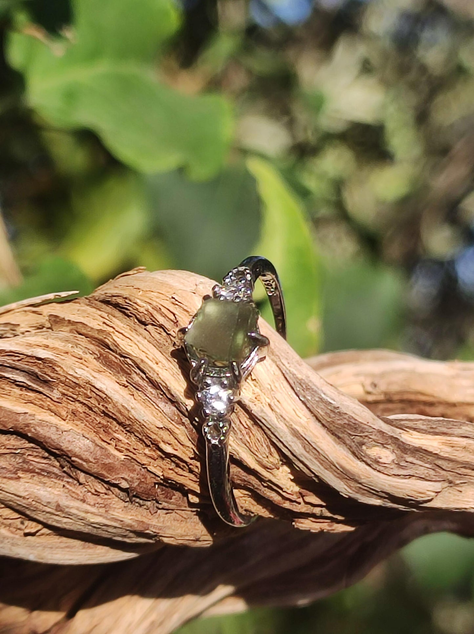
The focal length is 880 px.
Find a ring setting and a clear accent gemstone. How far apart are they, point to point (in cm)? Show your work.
Ring setting: at (229, 364), depth ~ 6.3 cm
Clear accent gemstone: at (236, 286), depth ~ 6.6 cm
Offset in the image plane ~ 0.6 cm
Depth offset = 6.6 - 6.3 = 0.3 cm
Straight-line distance = sqrt(offset in the image plane**2 + depth offset**2) = sqrt(0.6**2 + 0.3**2) = 0.7 cm
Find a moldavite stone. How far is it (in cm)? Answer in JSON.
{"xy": [222, 331], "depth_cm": 6.4}
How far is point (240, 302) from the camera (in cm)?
6.5
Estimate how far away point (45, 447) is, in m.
0.064
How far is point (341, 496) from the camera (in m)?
0.067
